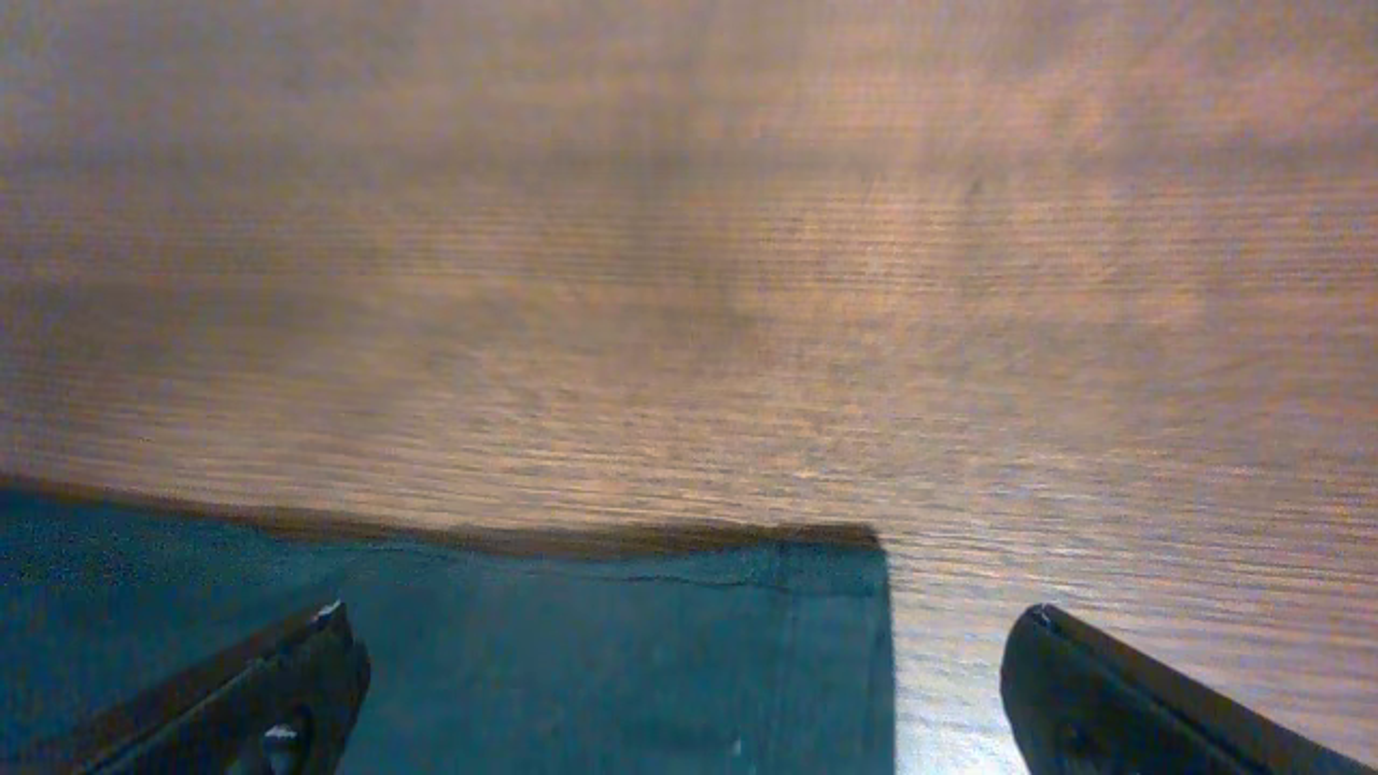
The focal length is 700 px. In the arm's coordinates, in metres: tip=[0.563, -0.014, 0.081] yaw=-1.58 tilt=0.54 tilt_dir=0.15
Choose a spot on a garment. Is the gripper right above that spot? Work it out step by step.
Garment: pixel (696, 659)
Where the gripper would land: (714, 554)
Gap right in the picture: about -0.004 m
Gap up in the picture: about -0.027 m
Picture right, in the arm's axes = (cos(yaw), sin(yaw)) = (cos(-1.58), sin(-1.58)) = (-0.009, -1.000)
Picture up, in the arm's axes = (-sin(yaw), cos(yaw)) = (1.000, -0.009)
Move = gap right * picture right + gap up * picture up = -0.004 * (-0.009, -1.000) + (-0.027) * (1.000, -0.009) = (-0.027, 0.004) m
Target = tip + move = (0.563, -0.014) + (-0.027, 0.004) = (0.536, -0.010) m
Distance to move = sqrt((-0.027)^2 + 0.004^2) = 0.027 m
Lined up (within 0.02 m)? 0.027 >= 0.02, so no
